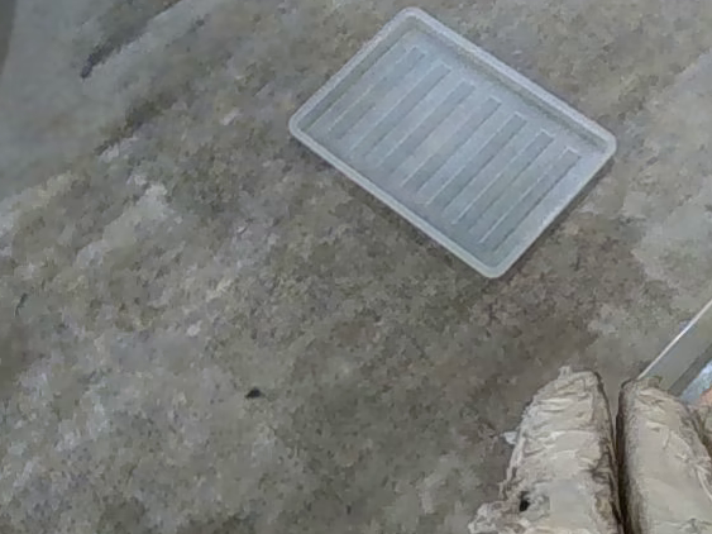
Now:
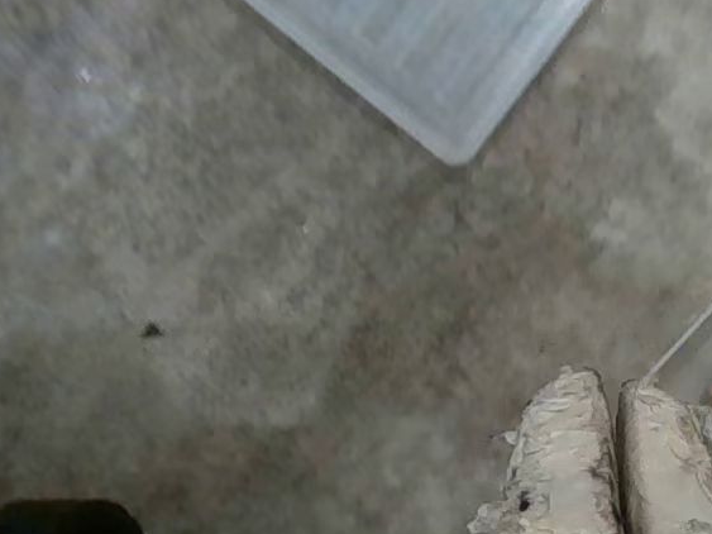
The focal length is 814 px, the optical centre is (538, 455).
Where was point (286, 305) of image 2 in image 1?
[359, 375]
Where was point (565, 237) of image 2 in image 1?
[569, 329]
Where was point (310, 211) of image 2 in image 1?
[384, 312]
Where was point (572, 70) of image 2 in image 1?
[574, 226]
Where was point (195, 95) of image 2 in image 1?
[313, 241]
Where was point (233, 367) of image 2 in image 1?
[312, 419]
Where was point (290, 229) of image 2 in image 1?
[368, 324]
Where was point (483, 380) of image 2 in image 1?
[505, 428]
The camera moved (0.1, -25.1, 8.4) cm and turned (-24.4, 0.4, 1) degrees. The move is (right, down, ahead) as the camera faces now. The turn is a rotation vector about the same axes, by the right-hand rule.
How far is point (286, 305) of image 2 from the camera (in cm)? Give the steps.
In image 1: (359, 375)
Lens distortion: small
Corrected for the turn = (359, 375) rotated by (24.4, -0.4, -1) degrees = (321, -12)
Shift in y = -12 − 305 = -317 px
Pixels from centre = -12 − 455 = -467 px
Depth = (focal length × move down − pixels from centre × move ahead) ÷ shift = (814 × (-25.1) − (-467) × 8.4) ÷ (-317) = (-20431.4 − (-3922.8)) ÷ (-317) = -16508.6 ÷ (-317) = 52.1 cm
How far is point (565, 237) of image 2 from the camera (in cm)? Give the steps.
In image 1: (569, 329)
Lens distortion: small
Corrected for the turn = (569, 329) rotated by (24.4, -0.4, -1) degrees = (562, -78)
Shift in y = -78 − 237 = -315 px
Pixels from centre = -78 − 455 = -533 px
Depth = (focal length × move down − pixels from centre × move ahead) ÷ shift = (814 × (-25.1) − (-533) × 8.4) ÷ (-315) = (-20431.4 − (-4477.2)) ÷ (-315) = -15954.2 ÷ (-315) = 50.6 cm
